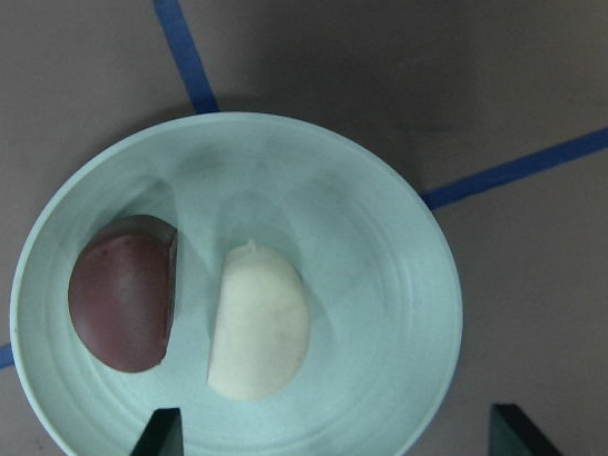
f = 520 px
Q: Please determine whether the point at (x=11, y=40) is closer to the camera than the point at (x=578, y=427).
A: yes
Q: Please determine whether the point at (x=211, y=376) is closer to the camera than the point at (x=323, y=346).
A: yes
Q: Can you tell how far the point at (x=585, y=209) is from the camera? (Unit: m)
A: 0.255 metres
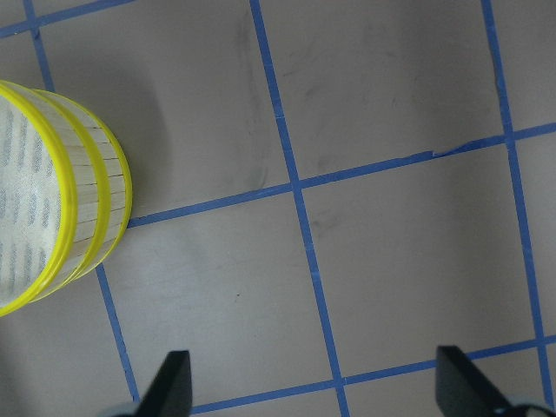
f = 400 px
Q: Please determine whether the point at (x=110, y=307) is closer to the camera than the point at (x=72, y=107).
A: no
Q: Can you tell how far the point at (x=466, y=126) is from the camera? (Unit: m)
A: 0.434 metres
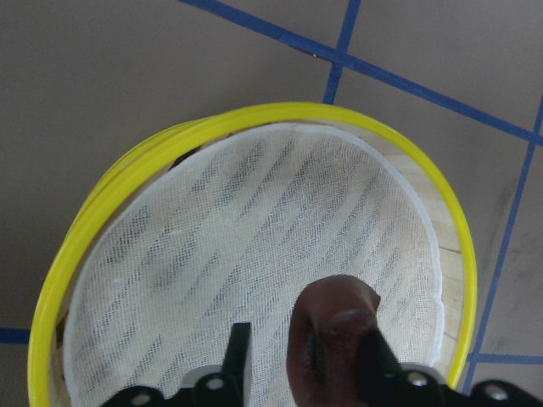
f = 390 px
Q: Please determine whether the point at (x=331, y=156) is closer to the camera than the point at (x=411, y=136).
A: yes
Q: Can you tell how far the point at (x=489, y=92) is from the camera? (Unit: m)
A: 0.371 metres
